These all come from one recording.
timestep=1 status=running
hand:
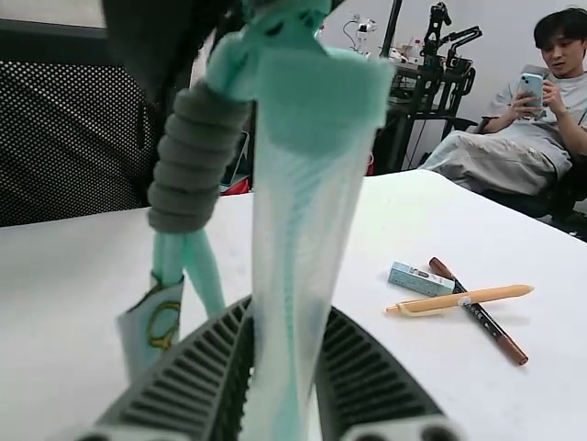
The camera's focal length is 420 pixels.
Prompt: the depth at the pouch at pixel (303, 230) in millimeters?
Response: About 97 millimetres.

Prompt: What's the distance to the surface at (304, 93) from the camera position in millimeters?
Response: About 84 millimetres.

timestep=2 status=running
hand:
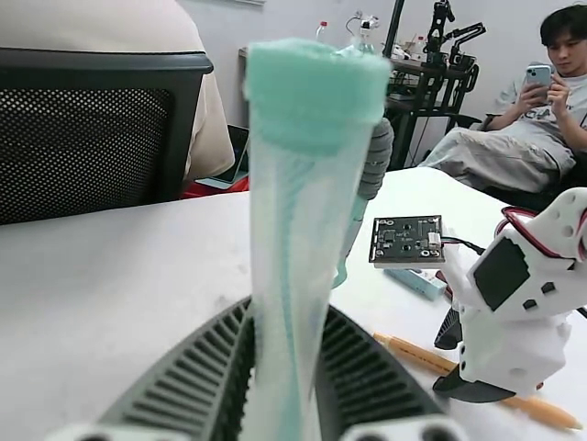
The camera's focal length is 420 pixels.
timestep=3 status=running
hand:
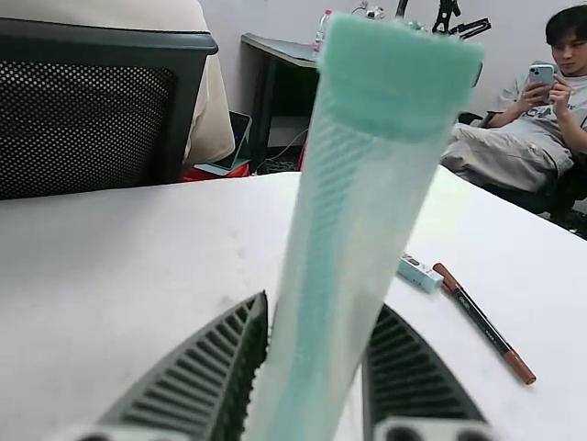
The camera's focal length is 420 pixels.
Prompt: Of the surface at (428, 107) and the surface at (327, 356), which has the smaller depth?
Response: The surface at (428, 107).

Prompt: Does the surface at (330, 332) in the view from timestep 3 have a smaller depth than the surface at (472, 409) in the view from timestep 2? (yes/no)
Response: Yes.

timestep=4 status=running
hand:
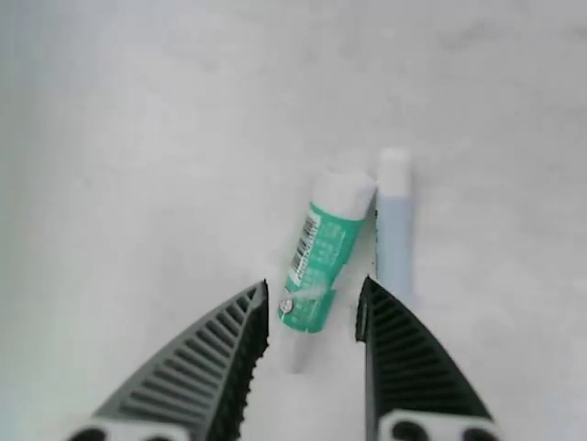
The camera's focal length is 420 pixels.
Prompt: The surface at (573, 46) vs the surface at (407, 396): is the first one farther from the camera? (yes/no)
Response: Yes.

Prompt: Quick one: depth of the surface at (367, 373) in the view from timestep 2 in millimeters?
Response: About 110 millimetres.

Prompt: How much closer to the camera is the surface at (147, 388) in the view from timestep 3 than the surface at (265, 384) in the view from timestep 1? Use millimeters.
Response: 26 millimetres.

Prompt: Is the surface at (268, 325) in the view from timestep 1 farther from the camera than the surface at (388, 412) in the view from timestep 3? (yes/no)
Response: Yes.

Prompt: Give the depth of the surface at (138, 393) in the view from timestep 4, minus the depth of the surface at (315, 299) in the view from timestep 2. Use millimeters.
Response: -41 millimetres.

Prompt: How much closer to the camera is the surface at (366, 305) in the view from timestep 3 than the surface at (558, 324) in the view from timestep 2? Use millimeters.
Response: 137 millimetres.

